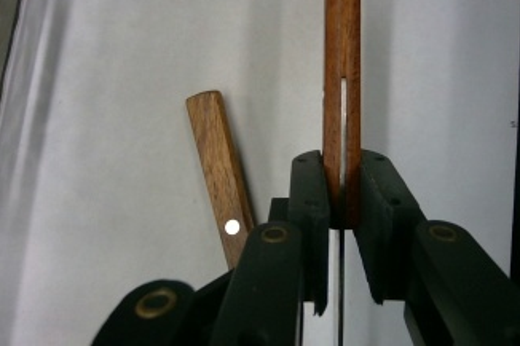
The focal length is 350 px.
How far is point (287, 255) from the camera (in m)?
0.062
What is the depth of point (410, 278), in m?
0.072
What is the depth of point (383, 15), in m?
0.164
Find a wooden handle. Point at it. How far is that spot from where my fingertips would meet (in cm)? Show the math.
Where the fingertips would meet: pixel (338, 178), depth ≈ 11.4 cm
Wooden handle: pixel (219, 158), depth ≈ 14.8 cm
Ahead = object depth - fingertip depth = 14.8 - 11.4 = 3.4 cm
Right of the fingertips ≈ -4.8 cm
Down from the fingertips ≈ -0.6 cm
Total distance = √(ahead² + right² + down²) = √(3.4² + (-4.8)² + (-0.6)²) = 5.9 cm
